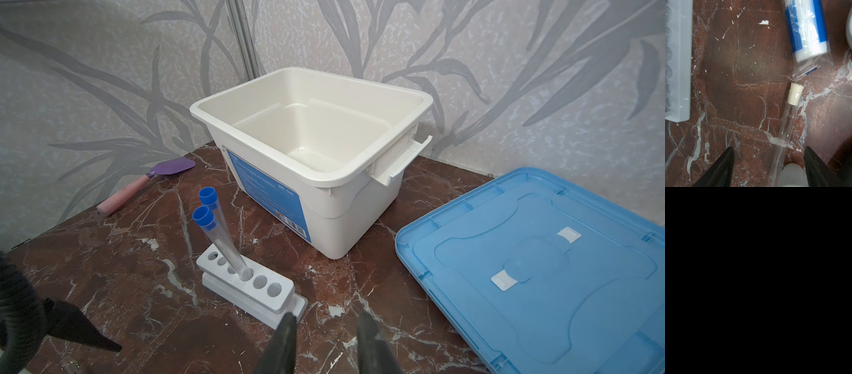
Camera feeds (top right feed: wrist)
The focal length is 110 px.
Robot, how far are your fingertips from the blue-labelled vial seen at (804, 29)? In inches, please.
4.2

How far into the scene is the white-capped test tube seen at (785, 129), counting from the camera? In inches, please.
5.5

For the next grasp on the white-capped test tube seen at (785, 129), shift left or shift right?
right

